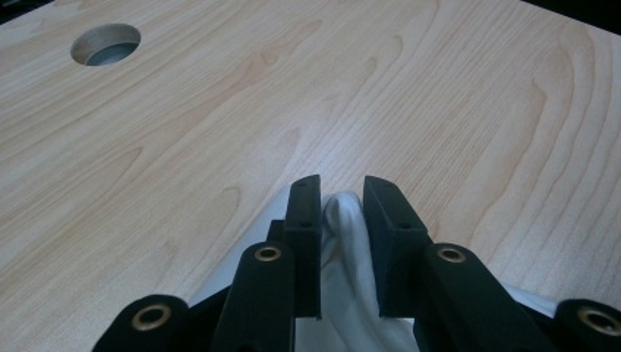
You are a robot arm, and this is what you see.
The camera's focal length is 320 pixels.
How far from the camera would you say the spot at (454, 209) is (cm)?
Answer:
16.4
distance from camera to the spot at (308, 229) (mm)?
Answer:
76
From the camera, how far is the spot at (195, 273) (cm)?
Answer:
14.7
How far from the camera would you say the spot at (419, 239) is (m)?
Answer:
0.074
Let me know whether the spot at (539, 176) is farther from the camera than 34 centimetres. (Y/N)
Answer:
N
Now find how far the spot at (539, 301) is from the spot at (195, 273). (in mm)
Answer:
147
